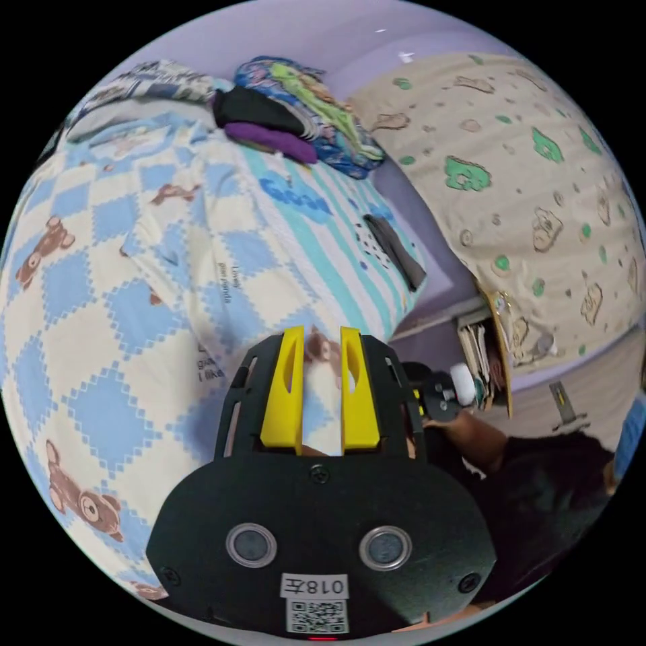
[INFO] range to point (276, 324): 25 cm
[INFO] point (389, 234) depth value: 85 cm
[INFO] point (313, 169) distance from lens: 62 cm
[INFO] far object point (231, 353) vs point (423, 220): Point (423, 220)
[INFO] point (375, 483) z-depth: 4 cm
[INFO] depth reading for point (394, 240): 86 cm
